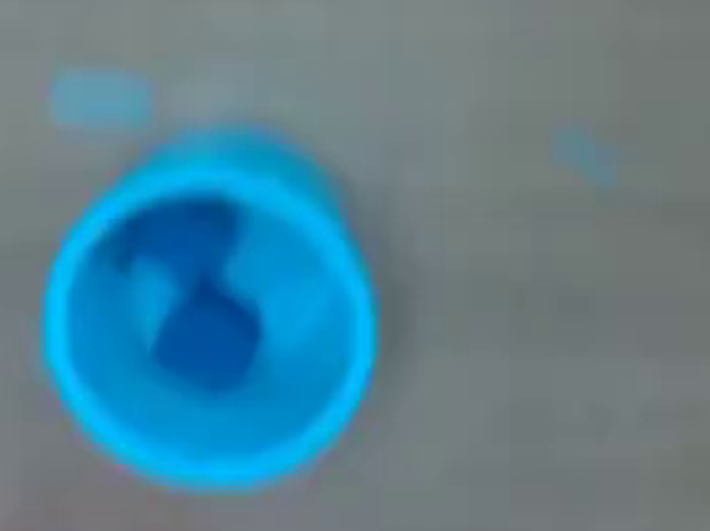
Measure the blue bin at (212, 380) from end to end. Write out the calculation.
Physical size ≈ 10.5 cm
Endpoints: (145, 164), (273, 478)
Apparent size = √((273 − 145)² + (478 − 164)²) = 339 px
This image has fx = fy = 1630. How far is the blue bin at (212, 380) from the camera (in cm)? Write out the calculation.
Distance from the camera = focal length × physical size / apparent size = 1630 × 10.5 / 339 = 50.5 cm
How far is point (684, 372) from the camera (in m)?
0.552
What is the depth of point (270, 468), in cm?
49.5
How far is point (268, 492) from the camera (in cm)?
58.1
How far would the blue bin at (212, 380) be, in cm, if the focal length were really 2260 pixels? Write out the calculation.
Distance from the camera = focal length × physical size / apparent size = 2260 × 10.5 / 339 = 70.0 cm
